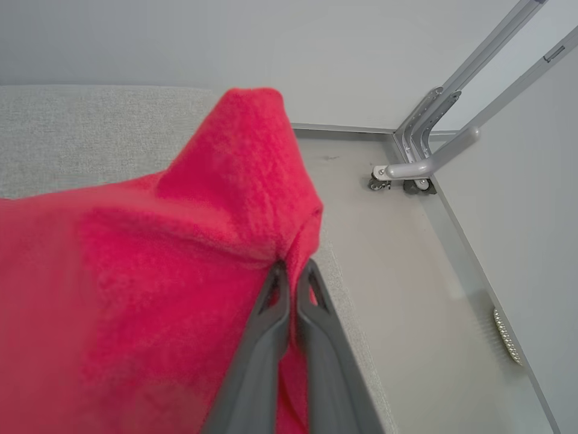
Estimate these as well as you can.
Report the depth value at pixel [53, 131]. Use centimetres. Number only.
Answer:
25.5
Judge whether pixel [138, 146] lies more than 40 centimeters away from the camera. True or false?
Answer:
False.
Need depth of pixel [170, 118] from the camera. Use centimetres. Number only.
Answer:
30.5
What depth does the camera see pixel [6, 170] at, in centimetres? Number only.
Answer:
22.2
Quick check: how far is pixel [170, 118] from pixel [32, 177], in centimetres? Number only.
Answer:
13.0
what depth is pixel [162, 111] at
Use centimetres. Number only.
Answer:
30.7
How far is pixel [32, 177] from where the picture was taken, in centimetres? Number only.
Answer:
22.6
